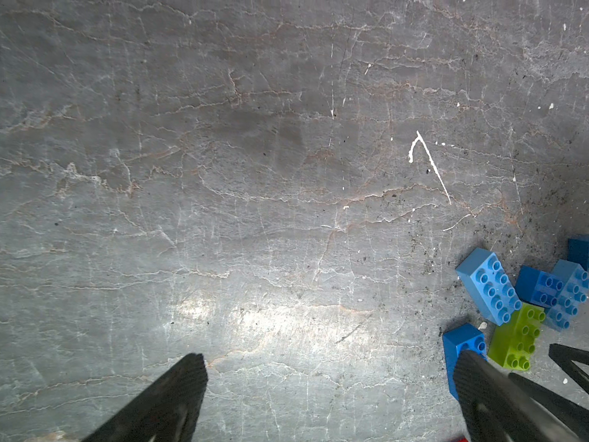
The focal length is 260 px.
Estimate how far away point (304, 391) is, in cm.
22.1
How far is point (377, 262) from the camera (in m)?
0.224
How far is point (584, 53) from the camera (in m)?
0.262
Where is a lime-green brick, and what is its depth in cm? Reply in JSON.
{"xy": [512, 343], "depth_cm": 25.7}
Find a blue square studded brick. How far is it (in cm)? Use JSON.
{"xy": [481, 272], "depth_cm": 22.9}
